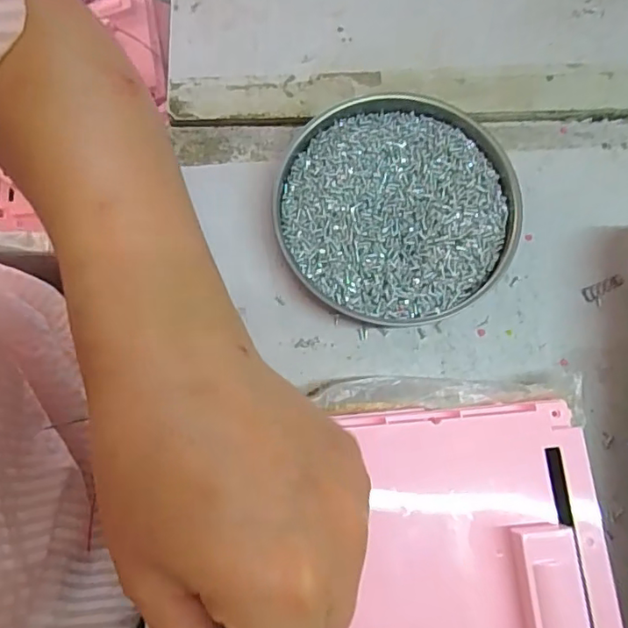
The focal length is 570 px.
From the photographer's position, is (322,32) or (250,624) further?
(322,32)

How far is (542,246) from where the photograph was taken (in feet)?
1.105

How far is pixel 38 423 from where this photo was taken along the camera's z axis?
0.327 metres

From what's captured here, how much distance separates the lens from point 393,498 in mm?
248

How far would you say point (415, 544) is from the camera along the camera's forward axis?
24.5 centimetres

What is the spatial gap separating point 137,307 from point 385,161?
0.204 m

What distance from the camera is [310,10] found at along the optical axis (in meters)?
0.365

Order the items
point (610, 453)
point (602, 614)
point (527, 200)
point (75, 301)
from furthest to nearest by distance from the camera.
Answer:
point (527, 200) > point (610, 453) > point (602, 614) > point (75, 301)

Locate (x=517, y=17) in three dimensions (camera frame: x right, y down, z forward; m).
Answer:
(0.130, -0.189, 0.363)

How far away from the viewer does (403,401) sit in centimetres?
28.1

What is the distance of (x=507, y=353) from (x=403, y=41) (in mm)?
206

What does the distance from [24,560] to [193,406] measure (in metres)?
0.189

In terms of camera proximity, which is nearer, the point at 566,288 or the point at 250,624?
the point at 250,624

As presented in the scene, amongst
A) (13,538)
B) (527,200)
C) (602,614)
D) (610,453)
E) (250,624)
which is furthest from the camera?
(527,200)

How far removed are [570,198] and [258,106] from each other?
7.83 inches

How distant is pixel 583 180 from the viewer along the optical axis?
0.347 meters

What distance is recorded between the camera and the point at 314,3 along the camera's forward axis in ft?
1.200

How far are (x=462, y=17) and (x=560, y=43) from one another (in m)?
0.063

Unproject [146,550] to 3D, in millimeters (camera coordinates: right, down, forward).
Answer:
(-46, 65, 156)

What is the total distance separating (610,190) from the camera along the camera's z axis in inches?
13.57

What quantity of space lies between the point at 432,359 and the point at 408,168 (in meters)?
0.112

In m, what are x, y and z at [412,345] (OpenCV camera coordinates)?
(0.056, 0.018, 0.324)

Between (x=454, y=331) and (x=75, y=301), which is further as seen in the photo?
(x=454, y=331)
